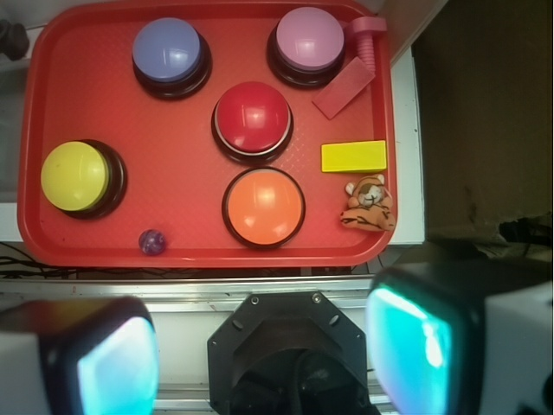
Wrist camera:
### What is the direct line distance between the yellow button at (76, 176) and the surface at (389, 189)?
0.325 m

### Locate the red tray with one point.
(78, 251)

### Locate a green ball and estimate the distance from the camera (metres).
not in this picture

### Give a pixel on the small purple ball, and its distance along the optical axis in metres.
(152, 240), 0.288 m

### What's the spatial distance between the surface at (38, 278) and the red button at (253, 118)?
0.298 m

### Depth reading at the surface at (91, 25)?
0.324 m

